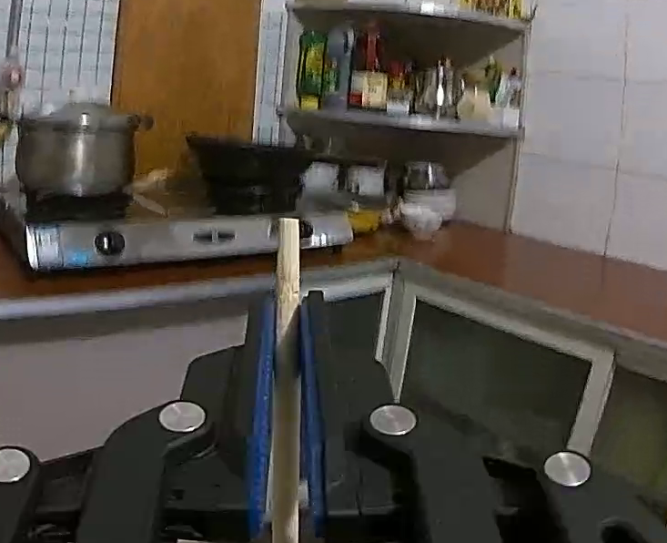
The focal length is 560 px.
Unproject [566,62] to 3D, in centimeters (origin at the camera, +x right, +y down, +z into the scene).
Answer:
(70.6, -58.8, 148.5)

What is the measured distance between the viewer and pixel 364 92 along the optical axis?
1.56m

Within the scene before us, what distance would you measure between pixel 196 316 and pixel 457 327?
0.56 meters

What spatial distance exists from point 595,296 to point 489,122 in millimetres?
679

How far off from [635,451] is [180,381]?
2.976 feet

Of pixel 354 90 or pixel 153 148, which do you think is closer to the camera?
pixel 153 148

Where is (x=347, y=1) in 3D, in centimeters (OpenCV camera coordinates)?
(4.9, -76.0, 146.6)

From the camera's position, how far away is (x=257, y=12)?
1.50 metres

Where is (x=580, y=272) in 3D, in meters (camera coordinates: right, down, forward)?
(0.598, 0.022, 1.278)

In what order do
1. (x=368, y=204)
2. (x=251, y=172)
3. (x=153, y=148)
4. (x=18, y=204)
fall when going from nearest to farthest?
1. (x=18, y=204)
2. (x=251, y=172)
3. (x=153, y=148)
4. (x=368, y=204)

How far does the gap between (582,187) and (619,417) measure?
0.79m

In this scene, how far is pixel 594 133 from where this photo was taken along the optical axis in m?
1.46

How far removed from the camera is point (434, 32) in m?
1.61

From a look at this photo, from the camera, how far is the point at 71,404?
3.061ft

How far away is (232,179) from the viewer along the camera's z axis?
4.030 ft

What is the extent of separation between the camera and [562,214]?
1579 mm

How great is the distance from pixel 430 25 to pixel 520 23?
0.28m

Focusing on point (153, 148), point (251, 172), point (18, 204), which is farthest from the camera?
point (153, 148)

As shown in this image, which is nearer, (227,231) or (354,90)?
(227,231)

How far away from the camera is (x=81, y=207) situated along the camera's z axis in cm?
98.0

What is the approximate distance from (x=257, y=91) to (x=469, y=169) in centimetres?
73.2

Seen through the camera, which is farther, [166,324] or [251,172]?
[251,172]

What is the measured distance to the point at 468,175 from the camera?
1.81 m
